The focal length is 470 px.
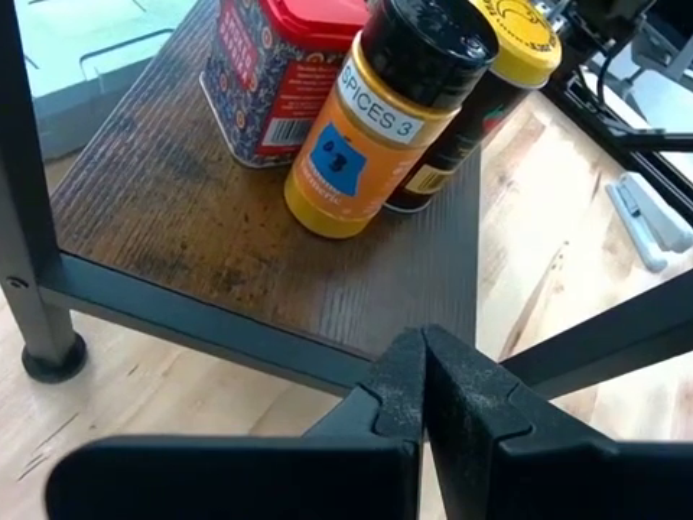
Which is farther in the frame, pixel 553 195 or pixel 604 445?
pixel 553 195

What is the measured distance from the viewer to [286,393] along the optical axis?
30.2 cm

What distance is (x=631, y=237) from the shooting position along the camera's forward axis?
55.6 centimetres

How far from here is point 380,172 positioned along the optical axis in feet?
0.578

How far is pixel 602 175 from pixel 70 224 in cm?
62.2

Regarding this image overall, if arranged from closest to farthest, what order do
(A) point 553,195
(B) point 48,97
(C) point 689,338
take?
1. (C) point 689,338
2. (B) point 48,97
3. (A) point 553,195

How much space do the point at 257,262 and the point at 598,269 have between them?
0.439m

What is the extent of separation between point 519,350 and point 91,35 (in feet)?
1.300

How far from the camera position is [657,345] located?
15.0cm

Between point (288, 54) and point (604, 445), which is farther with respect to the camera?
point (288, 54)

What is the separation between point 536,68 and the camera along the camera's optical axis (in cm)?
17.6

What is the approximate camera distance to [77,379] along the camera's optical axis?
262mm

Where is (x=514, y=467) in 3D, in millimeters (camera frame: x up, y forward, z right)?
(-23, 50, 19)

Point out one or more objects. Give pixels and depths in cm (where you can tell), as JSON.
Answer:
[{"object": "red tin", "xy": [269, 65]}, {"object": "yellow-lidded jar", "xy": [521, 42]}, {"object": "black lid", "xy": [436, 46], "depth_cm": 13.2}]

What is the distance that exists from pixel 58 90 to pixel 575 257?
47.7 cm

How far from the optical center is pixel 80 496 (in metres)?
0.037

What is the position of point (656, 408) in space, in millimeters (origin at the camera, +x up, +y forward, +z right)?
(-143, 430, 299)

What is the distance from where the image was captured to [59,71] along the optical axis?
29.0 centimetres
